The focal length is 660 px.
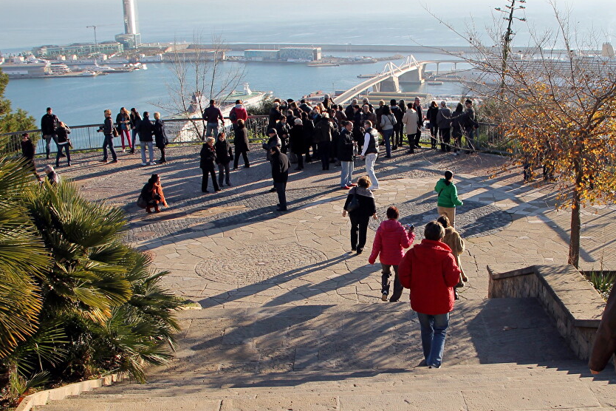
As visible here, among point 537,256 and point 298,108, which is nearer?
point 537,256

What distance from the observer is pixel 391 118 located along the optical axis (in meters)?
16.8

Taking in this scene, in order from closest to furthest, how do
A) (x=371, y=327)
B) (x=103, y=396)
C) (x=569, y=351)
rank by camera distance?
(x=103, y=396), (x=569, y=351), (x=371, y=327)

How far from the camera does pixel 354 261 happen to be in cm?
1001

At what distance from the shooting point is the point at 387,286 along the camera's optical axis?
8250 millimetres

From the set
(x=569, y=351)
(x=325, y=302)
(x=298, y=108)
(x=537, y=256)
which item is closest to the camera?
(x=569, y=351)

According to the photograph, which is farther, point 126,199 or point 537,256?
point 126,199

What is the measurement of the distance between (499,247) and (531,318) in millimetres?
3760

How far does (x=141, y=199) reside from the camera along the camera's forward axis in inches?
501

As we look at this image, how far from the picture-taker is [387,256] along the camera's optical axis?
7975 millimetres

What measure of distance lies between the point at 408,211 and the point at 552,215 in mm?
2698

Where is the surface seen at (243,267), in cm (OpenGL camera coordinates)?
(-95, -93, -991)

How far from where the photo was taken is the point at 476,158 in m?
17.0

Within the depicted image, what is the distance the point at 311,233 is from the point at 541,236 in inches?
154

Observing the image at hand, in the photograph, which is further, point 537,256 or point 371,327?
point 537,256

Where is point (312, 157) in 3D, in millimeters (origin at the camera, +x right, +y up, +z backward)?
(120, 1271, -17323)

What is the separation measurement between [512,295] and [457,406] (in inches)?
167

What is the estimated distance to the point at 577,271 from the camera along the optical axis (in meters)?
6.75

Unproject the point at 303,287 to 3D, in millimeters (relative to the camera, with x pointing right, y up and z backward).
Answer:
(-57, -1111, -9024)

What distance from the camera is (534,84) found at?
9364mm

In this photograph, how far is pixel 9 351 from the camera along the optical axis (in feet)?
15.8

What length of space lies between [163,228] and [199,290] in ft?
10.5

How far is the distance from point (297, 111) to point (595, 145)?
9.44m
